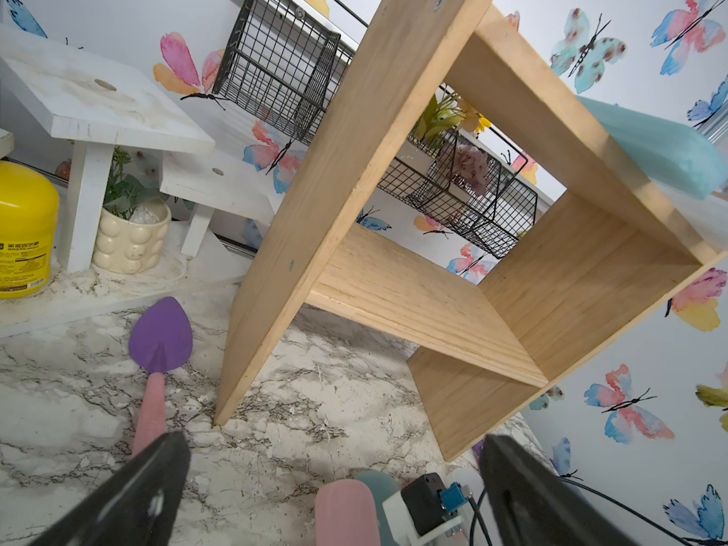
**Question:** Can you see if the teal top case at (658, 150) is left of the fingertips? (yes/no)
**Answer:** no

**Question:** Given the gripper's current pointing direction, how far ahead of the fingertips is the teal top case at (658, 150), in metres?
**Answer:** 0.165 m

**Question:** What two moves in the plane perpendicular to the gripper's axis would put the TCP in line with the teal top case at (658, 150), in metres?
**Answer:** right by 0.223 m, then up by 0.060 m

